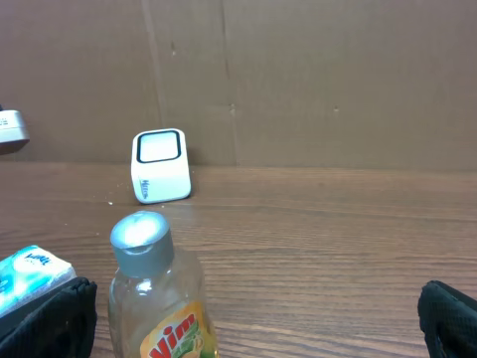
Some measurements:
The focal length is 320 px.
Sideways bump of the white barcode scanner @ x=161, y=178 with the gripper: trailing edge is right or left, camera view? Right.
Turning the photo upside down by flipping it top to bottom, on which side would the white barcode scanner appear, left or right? Left.
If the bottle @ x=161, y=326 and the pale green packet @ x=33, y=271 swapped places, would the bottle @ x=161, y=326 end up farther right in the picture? No.
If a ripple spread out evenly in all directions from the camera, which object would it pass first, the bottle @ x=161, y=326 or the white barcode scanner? The bottle.
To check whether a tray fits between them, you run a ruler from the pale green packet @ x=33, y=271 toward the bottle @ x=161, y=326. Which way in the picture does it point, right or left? Right.
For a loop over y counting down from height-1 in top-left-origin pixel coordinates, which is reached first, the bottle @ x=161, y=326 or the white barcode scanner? The bottle.
